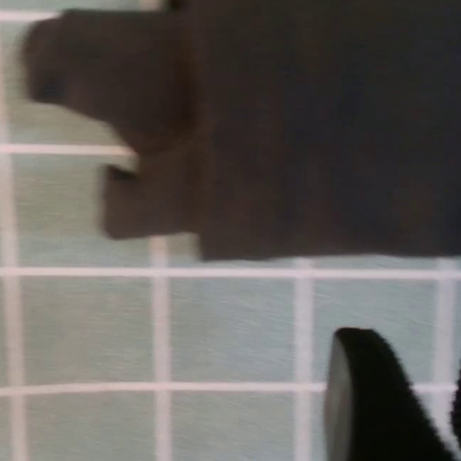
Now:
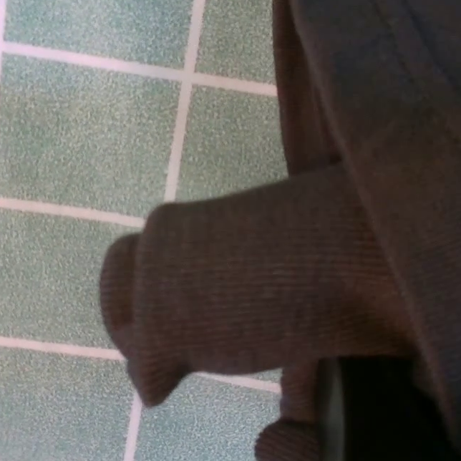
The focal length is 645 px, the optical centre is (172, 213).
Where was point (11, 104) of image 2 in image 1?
out of view
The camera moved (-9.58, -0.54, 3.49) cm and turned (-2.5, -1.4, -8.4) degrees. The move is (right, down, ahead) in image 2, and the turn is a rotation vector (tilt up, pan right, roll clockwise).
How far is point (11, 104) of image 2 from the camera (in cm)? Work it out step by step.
Same point in image 1: out of view, so can't triangulate
Depth ~ 16.2 cm
